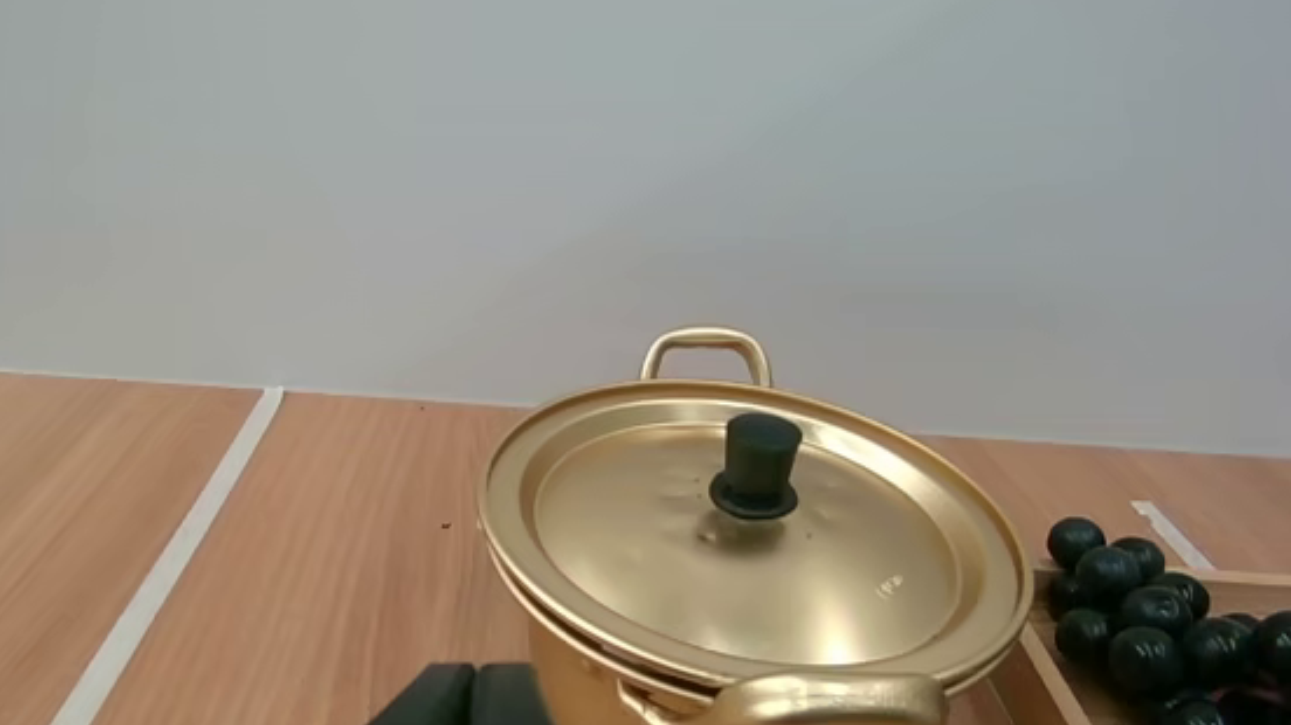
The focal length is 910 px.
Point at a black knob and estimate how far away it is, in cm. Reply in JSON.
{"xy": [758, 464], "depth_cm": 27.0}
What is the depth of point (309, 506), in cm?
40.2
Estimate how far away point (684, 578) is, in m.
0.257
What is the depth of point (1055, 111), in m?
0.414
